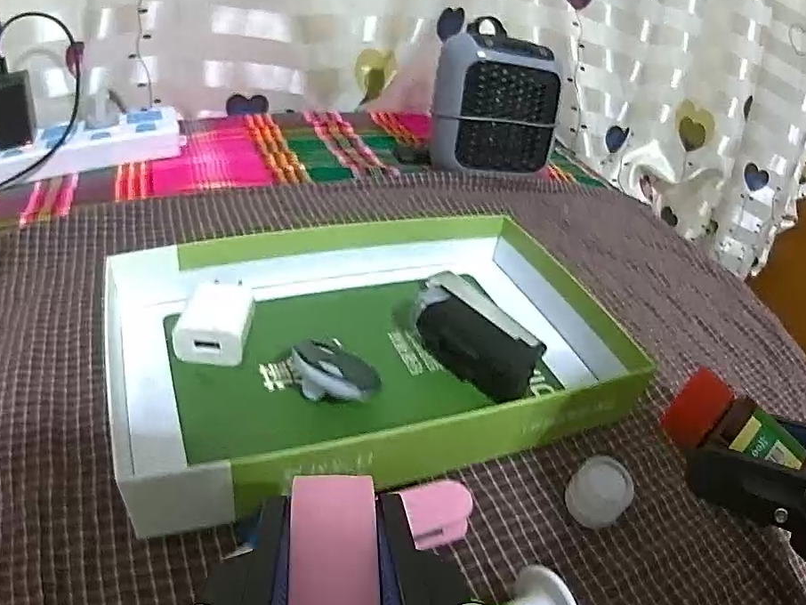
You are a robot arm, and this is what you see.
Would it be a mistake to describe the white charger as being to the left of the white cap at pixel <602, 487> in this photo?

no

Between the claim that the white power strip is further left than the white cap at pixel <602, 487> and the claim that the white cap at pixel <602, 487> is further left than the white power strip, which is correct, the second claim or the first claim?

the first claim

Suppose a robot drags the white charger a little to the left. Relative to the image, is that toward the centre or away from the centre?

away from the centre

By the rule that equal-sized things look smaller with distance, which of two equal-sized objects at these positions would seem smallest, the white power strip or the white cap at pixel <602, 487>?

the white power strip

